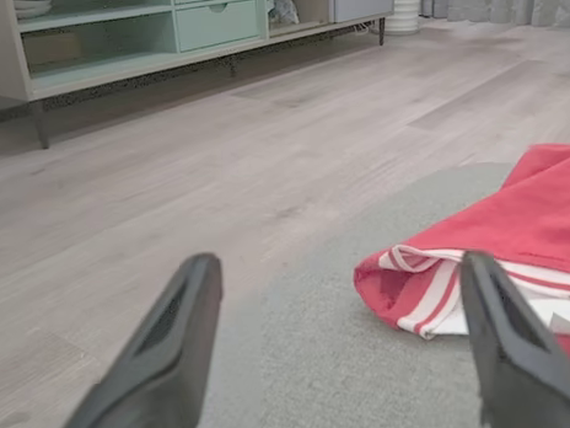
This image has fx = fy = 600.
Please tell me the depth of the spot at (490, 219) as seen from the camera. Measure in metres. 0.338 metres.
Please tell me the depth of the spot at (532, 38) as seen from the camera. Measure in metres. 3.092 metres.
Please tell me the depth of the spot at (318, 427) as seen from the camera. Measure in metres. 0.249 metres.
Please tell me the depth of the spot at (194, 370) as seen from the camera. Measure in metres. 0.085 metres.
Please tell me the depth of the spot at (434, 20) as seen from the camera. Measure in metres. 3.743 metres.
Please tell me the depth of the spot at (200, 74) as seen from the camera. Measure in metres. 2.558 metres.
